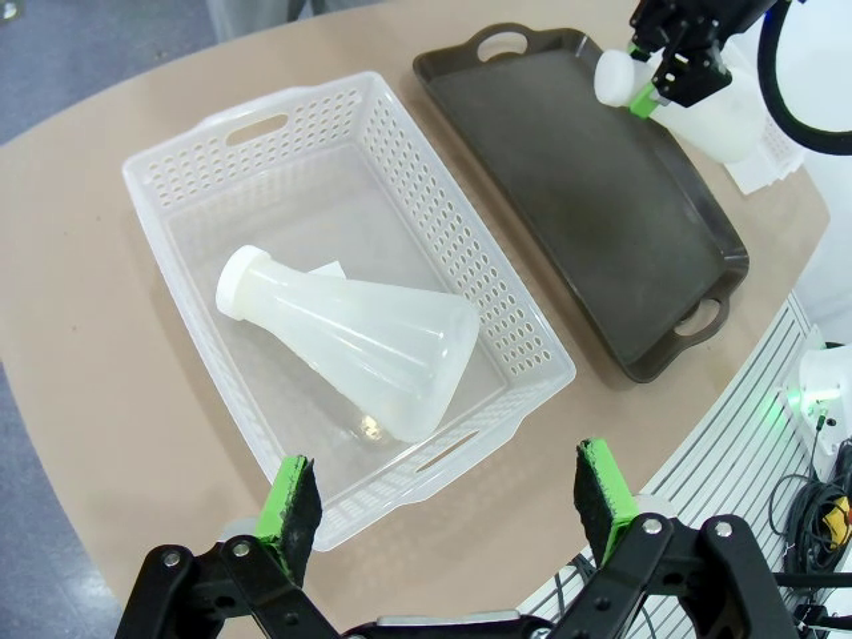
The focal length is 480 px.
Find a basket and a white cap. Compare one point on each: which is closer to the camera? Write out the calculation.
Basket: at (317, 176), depth ≈ 39.4 cm
White cap: at (246, 253), depth ≈ 30.9 cm
Compare the depths: 30.9 < 39.4
Closer to the camera: white cap
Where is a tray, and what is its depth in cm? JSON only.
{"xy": [626, 218], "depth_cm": 48.4}
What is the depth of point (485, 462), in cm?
37.4
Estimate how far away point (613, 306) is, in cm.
44.6
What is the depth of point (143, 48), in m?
1.31
